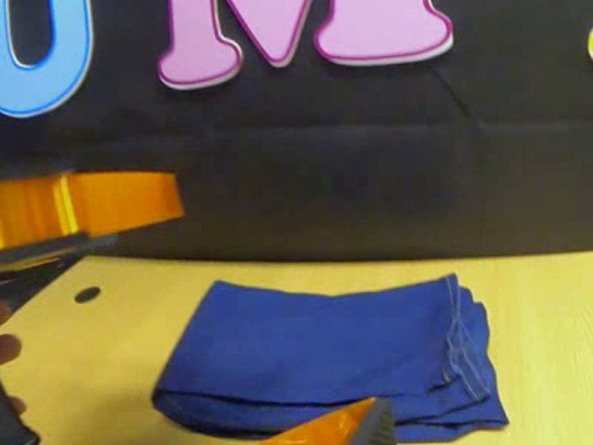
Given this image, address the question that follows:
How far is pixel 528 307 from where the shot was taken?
1.567ft

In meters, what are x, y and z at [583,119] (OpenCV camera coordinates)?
(0.308, -0.132, 0.439)

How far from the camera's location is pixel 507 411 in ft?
1.180

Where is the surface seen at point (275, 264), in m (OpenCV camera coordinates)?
(-0.034, 0.070, 0.710)

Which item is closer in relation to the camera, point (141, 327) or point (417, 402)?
point (417, 402)

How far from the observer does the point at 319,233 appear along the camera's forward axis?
637mm

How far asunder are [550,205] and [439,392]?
30.1 cm

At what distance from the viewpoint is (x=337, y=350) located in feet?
1.636

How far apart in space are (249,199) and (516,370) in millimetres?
406

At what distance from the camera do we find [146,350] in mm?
589

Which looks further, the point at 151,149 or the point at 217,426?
the point at 151,149

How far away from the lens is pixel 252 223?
0.662 metres

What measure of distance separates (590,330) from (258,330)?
1.214 ft

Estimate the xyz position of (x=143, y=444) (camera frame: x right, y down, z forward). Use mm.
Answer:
(-188, 250, 434)

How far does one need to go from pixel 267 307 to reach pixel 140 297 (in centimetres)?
25.6

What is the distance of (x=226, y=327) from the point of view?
55.7cm

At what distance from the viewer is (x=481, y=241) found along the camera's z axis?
22.38 inches

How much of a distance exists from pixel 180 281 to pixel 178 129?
0.869ft

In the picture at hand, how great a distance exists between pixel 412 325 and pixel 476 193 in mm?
194

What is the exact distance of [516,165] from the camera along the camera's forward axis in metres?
0.495

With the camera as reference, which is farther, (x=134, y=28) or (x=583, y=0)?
(x=134, y=28)
